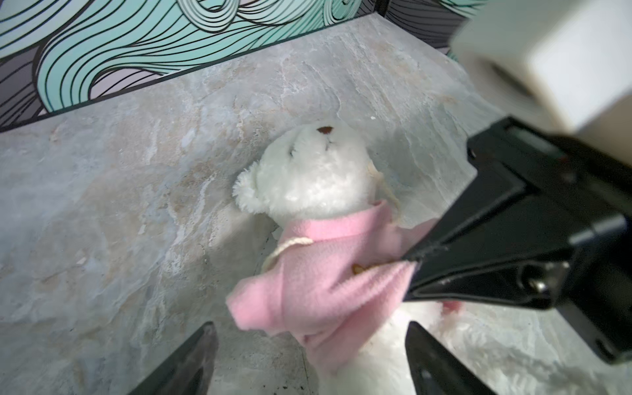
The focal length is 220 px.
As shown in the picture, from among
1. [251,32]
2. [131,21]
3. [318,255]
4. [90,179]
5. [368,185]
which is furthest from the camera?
[251,32]

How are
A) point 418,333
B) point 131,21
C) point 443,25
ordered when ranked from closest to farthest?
point 418,333
point 131,21
point 443,25

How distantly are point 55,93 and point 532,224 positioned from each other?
522 millimetres

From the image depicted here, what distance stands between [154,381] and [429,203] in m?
0.32

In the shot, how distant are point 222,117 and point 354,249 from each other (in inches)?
11.21

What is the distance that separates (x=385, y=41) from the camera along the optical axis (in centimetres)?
51.3

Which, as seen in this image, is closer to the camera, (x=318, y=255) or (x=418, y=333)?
(x=418, y=333)

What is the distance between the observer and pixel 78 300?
0.20 m

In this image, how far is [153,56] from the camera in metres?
0.36

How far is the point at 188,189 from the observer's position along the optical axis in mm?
264

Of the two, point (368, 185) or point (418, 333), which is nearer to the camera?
point (418, 333)

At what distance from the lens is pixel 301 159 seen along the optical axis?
186 millimetres

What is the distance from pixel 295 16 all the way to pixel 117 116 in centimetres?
40.1

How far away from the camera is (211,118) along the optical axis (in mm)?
326

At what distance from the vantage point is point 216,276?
220 mm

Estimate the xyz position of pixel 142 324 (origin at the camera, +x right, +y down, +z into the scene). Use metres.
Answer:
(-0.148, 0.099, 0.194)

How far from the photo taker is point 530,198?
9.2cm

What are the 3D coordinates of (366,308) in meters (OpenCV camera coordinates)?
(0.028, 0.050, 0.113)

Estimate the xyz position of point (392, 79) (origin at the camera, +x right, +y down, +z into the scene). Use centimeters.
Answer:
(16.1, -22.8, 43.7)

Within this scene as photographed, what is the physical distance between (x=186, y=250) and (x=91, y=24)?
12.78 inches

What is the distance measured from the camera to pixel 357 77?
1.396 feet

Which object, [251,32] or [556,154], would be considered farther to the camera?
[251,32]

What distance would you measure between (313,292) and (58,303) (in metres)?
0.24
